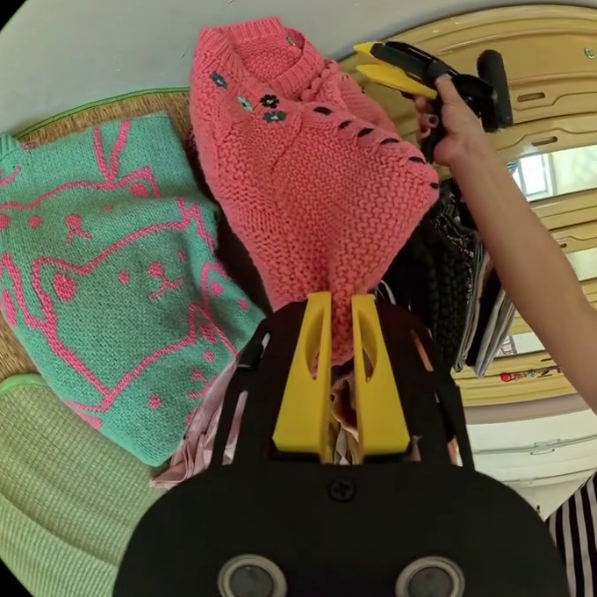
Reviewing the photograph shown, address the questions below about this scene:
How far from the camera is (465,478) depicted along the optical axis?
4.0cm

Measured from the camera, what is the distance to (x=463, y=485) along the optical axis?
39 mm

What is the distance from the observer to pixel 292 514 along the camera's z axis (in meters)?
0.04

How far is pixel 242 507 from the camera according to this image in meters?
0.04

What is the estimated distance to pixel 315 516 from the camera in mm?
41

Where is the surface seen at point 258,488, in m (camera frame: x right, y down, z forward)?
(-0.011, 0.044, 0.048)

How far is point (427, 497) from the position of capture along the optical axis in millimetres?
39

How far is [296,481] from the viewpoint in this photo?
0.05 metres

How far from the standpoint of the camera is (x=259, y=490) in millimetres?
48

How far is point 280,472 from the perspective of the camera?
0.05 meters
